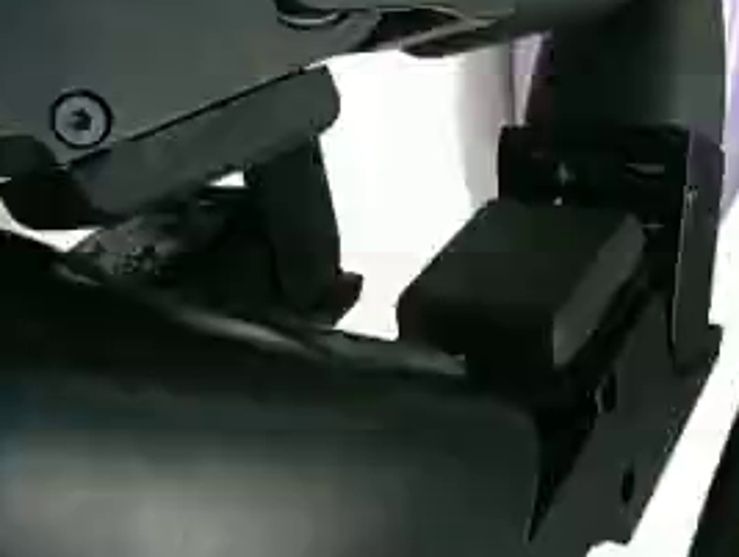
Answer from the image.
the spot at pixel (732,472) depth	90 centimetres
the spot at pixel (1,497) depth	6 centimetres
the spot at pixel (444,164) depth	30 centimetres
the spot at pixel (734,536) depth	88 centimetres
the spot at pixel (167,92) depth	8 centimetres
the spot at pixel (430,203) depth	30 centimetres
